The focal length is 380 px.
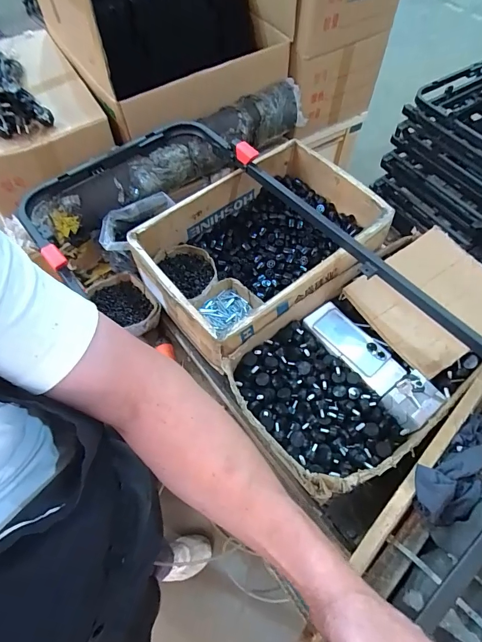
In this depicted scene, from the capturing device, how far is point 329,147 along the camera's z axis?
1366mm

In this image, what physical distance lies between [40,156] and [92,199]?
0.187 metres

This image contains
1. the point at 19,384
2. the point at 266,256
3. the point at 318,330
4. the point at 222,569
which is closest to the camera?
the point at 19,384

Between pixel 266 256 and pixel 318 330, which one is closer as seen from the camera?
pixel 318 330

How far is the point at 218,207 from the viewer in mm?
951

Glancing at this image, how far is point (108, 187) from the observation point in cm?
91.0

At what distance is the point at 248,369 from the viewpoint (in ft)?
2.489

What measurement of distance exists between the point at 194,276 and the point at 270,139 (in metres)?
0.536

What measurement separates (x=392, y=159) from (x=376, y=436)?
1.266 meters

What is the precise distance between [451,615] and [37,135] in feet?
3.932

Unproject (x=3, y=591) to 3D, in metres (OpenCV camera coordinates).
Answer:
(-0.159, 0.181, 0.251)

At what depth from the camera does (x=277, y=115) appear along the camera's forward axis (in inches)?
42.70

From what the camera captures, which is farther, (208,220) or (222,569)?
(222,569)

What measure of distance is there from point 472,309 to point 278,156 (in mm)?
598

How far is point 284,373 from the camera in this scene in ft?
2.536

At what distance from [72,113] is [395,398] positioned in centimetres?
103.6

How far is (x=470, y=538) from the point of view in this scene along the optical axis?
515 millimetres

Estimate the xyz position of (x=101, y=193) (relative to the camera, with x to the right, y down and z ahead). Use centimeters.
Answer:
(-33.6, -30.8, 90.9)

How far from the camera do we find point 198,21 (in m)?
1.077

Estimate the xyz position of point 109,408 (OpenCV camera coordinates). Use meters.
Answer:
(-0.122, 0.081, 0.348)

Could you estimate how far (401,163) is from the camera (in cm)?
153.3

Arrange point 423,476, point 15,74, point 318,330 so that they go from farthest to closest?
1. point 15,74
2. point 318,330
3. point 423,476

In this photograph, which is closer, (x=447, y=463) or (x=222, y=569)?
(x=447, y=463)
